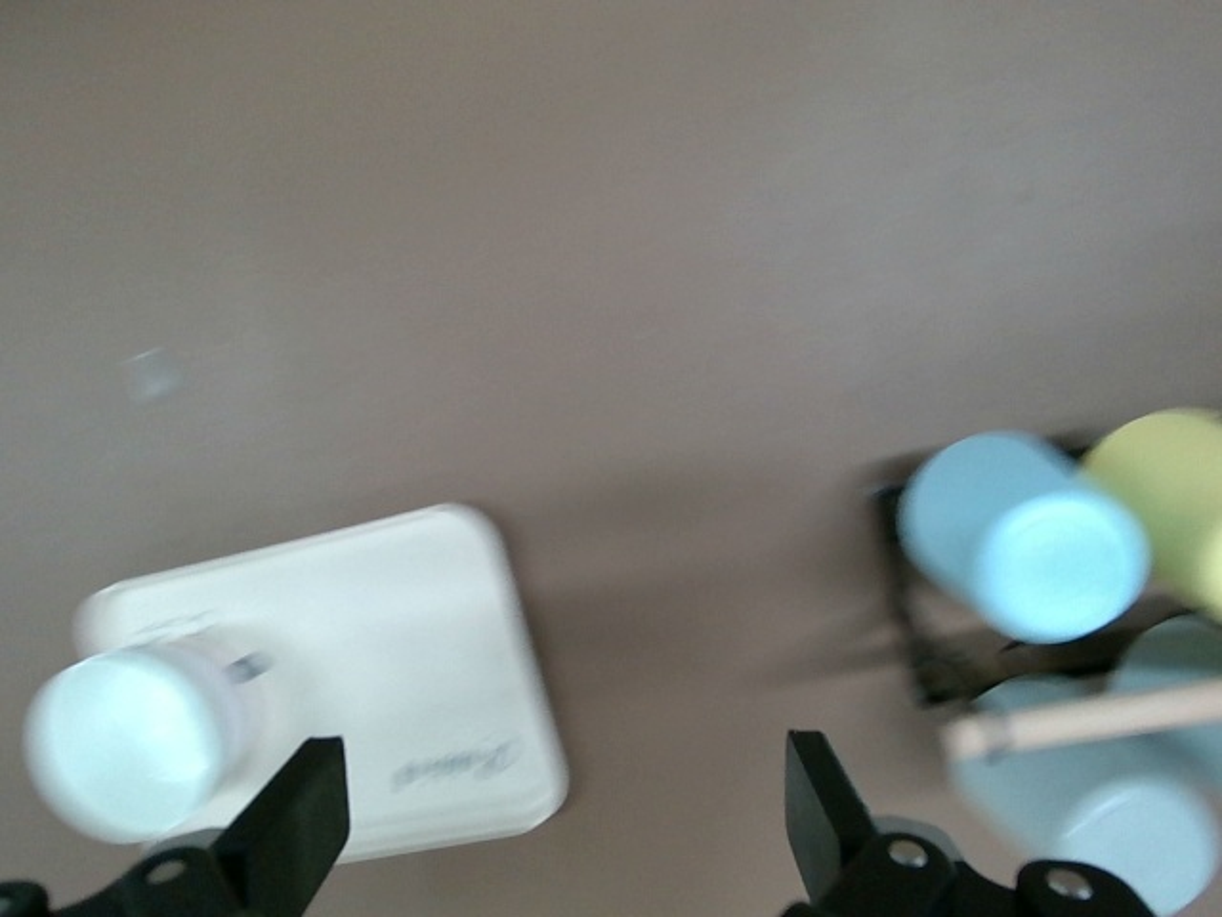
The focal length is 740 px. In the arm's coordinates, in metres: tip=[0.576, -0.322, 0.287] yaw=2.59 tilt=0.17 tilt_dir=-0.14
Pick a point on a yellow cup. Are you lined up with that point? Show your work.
Yellow cup: at (1159, 463)
Where the gripper would land: (673, 495)
Gap right in the picture ≈ 0.209 m
Gap up in the picture ≈ 0.037 m
Picture right, in the arm's axes = (cos(yaw), sin(yaw)) = (cos(2.59), sin(2.59)) = (-0.852, 0.524)
Picture up, in the arm's axes = (-sin(yaw), cos(yaw)) = (-0.524, -0.852)
Move = gap right × picture right + gap up × picture up = 0.209 × (-0.852, 0.524) + 0.037 × (-0.524, -0.852) = (-0.197, 0.078) m
Goal = tip + move = (0.576, -0.322) + (-0.197, 0.078) = (0.379, -0.244) m
Length of the move = √((-0.197)² + 0.078²) = 0.212 m
Lined up (within 0.02 m)? 0.212 ≥ 0.02, so no
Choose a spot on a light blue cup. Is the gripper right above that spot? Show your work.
Light blue cup: at (1003, 524)
Where the gripper would land: (673, 495)
Gap right in the picture ≈ 0.135 m
Gap up in the picture ≈ 0.020 m, after correcting for the viewing angle (in raw pixels, the point is below the landing spot)
Picture right, in the arm's axes = (cos(yaw), sin(yaw)) = (cos(2.59), sin(2.59)) = (-0.852, 0.524)
Picture up, in the arm's axes = (-sin(yaw), cos(yaw)) = (-0.524, -0.852)
Move = gap right × picture right + gap up × picture up = 0.135 × (-0.852, 0.524) + 0.020 × (-0.524, -0.852) = (-0.126, 0.054) m
Goal = tip + move = (0.576, -0.322) + (-0.126, 0.054) = (0.450, -0.268) m
Length of the move = √((-0.126)² + 0.054²) = 0.137 m
Lined up (within 0.02 m)? 0.137 ≥ 0.02, so no
